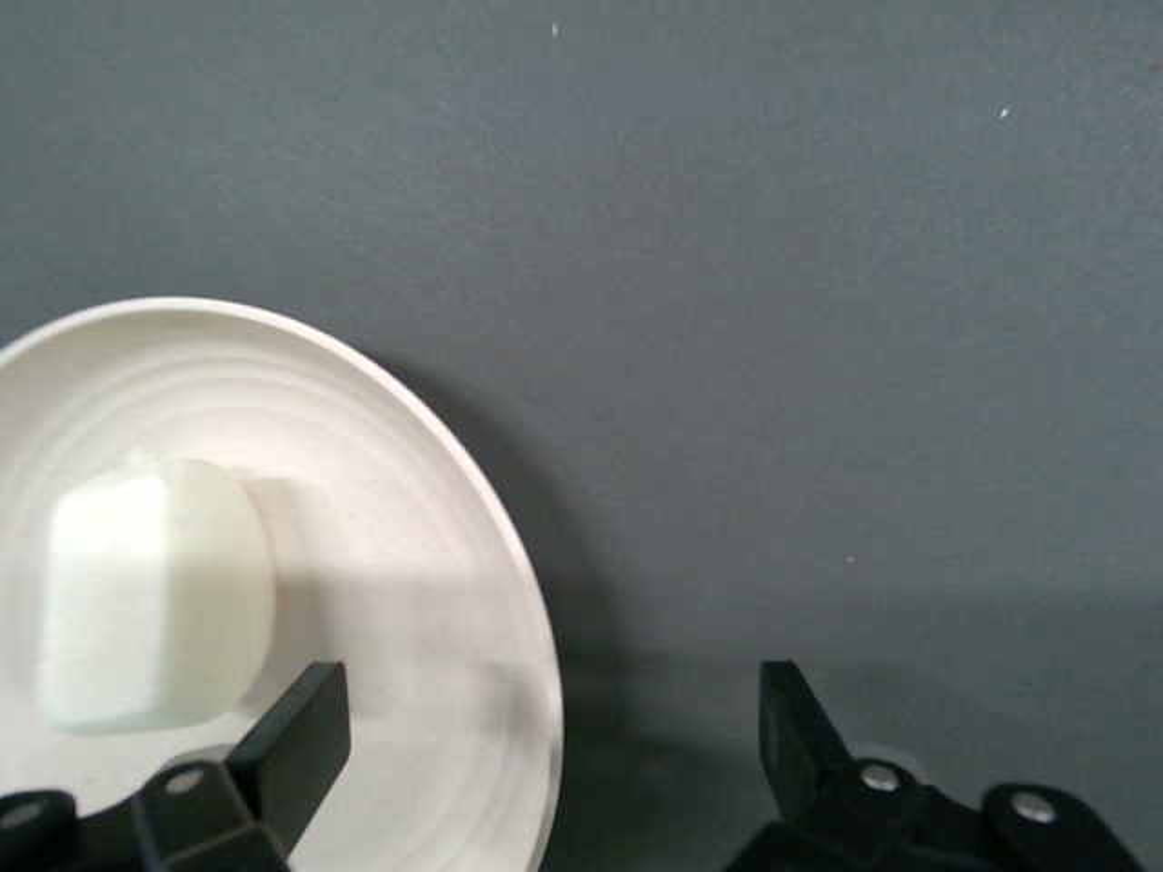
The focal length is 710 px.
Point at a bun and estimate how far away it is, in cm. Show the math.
Pixel: (155, 591)
Edge pixels: (157, 462), (157, 729)
Span in the image = 729 − 462 = 267 px
True span ≈ 5.6 cm
Depth = focal length × true span ÷ span in the image = 710 × 5.6 ÷ 267 = 14.9 cm
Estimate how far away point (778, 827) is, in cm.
8.8
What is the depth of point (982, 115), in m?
0.16
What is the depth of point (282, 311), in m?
0.19
